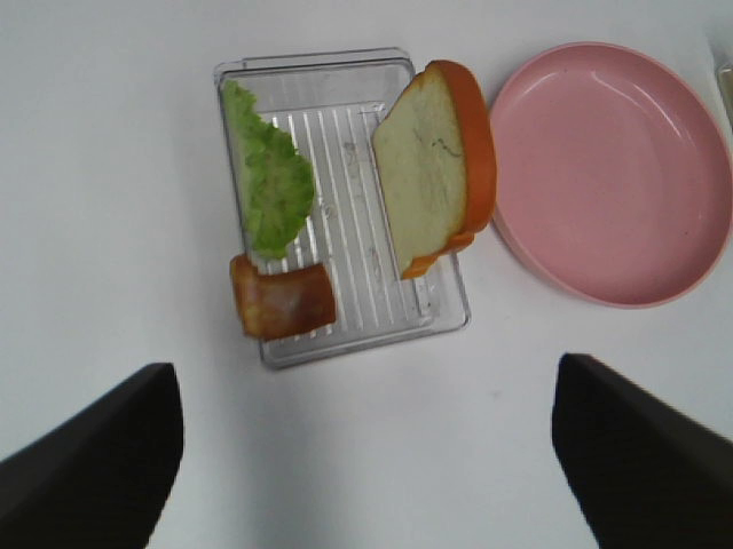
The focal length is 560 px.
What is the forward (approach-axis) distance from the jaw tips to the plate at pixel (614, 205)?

32.9 centimeters

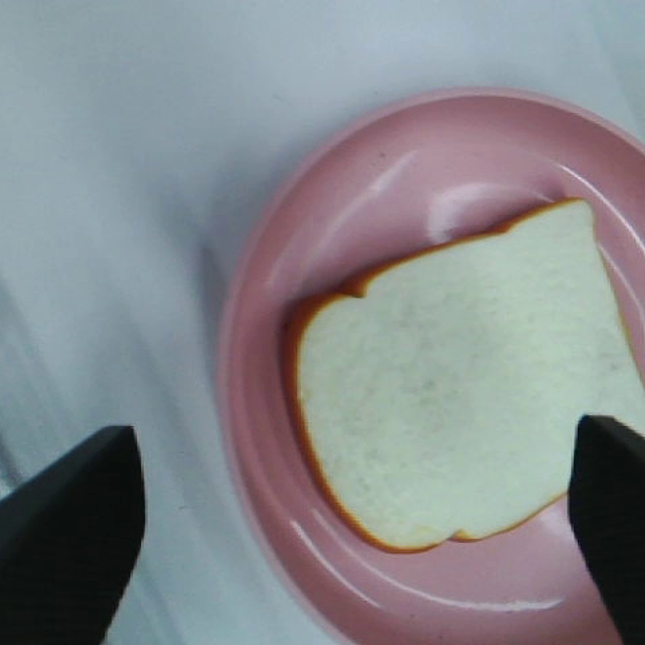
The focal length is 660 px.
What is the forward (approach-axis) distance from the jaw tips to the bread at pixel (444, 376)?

10.3 centimeters

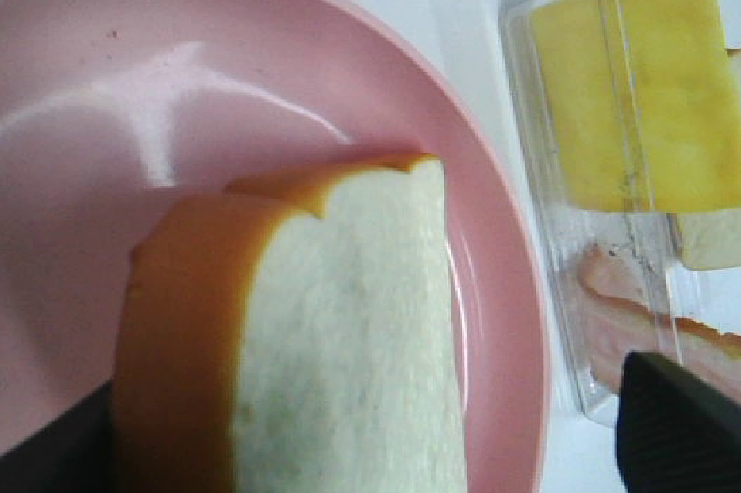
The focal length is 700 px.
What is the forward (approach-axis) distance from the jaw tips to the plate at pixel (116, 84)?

6.4 centimeters

